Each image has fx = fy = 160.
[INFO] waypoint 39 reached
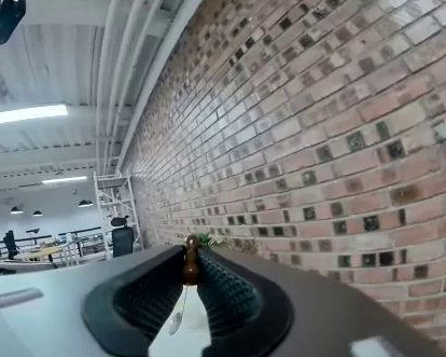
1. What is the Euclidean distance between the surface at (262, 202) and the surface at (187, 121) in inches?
28.1 inches
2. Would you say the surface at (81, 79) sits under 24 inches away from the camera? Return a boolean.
false
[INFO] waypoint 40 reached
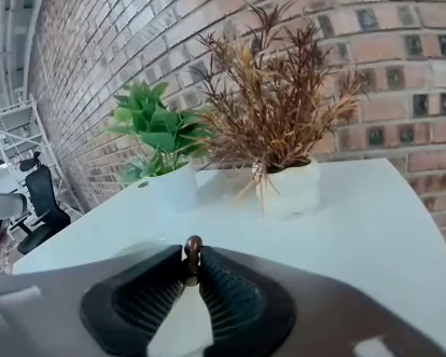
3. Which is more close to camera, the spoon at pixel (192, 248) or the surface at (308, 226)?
the spoon at pixel (192, 248)
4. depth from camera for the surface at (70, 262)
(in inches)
9.2 inches
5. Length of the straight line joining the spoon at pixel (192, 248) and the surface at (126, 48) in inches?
25.6 inches
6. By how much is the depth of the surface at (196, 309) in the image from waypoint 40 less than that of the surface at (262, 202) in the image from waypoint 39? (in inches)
21.4 inches
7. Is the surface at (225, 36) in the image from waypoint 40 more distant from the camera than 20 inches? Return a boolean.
false
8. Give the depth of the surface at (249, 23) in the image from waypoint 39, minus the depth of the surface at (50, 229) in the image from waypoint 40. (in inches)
-14.9 inches
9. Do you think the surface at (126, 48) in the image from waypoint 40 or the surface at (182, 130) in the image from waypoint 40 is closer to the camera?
the surface at (182, 130) in the image from waypoint 40
